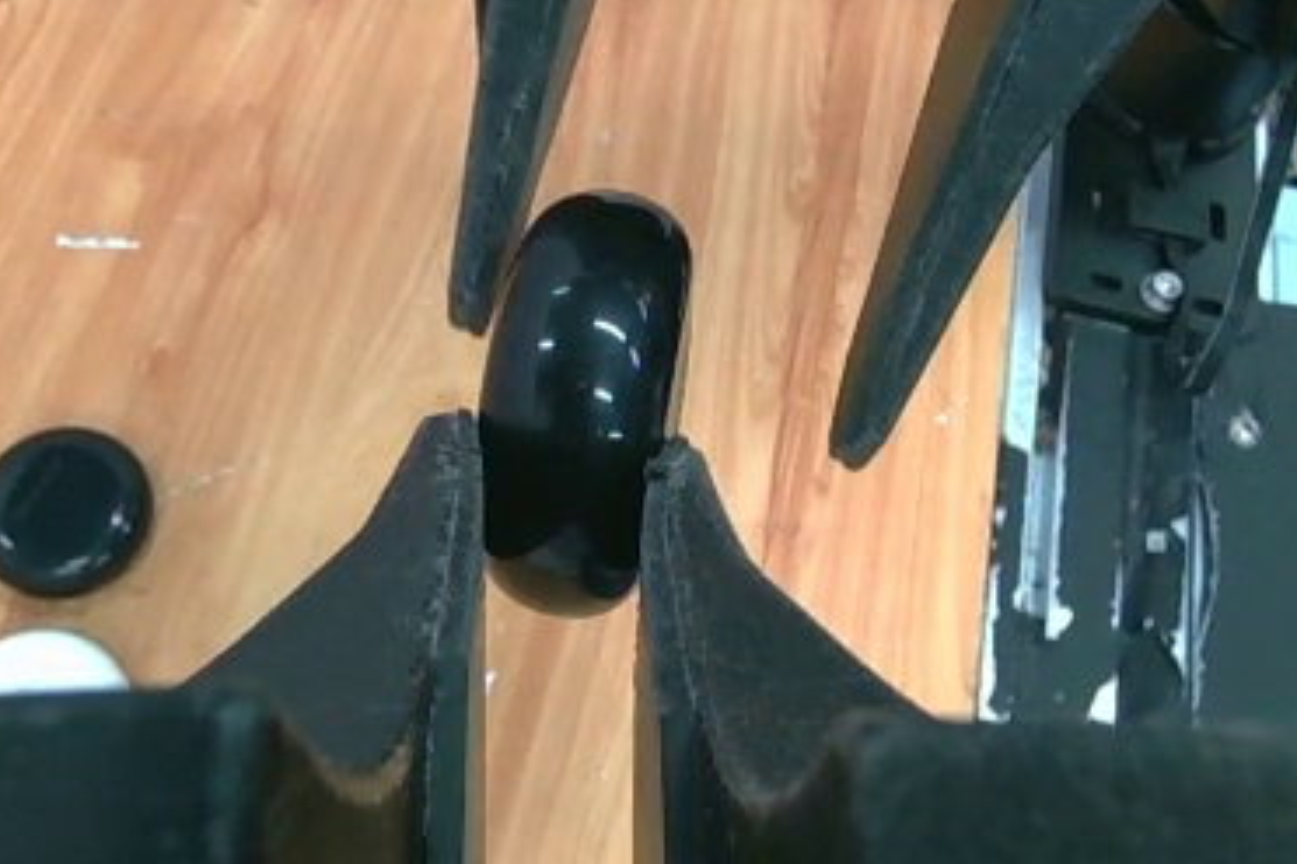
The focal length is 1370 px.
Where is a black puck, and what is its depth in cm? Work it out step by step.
Position in the image: (64, 505)
Edge pixels: (62, 432), (62, 596)
Size in pixels = 596 − 432 = 164 px
Actual size ≈ 4.6 cm
Depth = focal length × actual size ÷ size in pixels = 1370 × 4.6 ÷ 164 = 38.4 cm
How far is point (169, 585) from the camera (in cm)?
38.7
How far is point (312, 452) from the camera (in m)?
0.410
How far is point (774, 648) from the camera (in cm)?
8.6
